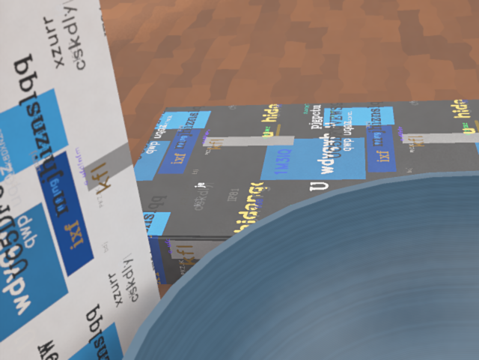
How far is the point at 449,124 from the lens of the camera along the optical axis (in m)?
0.335

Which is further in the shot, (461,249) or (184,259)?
(184,259)

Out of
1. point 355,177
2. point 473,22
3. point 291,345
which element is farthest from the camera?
point 473,22

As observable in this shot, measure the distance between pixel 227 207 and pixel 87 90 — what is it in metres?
0.141

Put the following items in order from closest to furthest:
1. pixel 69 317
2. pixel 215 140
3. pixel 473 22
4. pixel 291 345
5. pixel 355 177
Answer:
pixel 69 317 → pixel 291 345 → pixel 355 177 → pixel 215 140 → pixel 473 22

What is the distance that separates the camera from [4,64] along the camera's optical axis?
0.138 m

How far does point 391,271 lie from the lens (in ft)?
0.753

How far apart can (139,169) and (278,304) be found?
135 millimetres

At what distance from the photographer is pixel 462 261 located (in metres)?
0.229

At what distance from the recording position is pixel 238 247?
0.203 meters

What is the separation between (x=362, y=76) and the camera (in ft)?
1.506

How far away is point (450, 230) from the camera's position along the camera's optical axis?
22.8 centimetres

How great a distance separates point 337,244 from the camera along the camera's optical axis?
224 millimetres

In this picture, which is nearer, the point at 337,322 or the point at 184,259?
the point at 337,322

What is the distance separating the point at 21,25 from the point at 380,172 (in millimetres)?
200

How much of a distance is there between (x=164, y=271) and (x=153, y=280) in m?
0.093

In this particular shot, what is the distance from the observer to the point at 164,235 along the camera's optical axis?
27.8 centimetres

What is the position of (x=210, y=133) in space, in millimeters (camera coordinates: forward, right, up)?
(352, -15, 24)

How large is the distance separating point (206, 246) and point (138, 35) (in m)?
0.346

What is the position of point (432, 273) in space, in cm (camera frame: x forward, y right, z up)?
(23.0, 6.6, -3.2)

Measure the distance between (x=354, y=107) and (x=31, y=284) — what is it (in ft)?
0.789

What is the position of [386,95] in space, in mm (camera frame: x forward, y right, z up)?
(430, 95, 54)
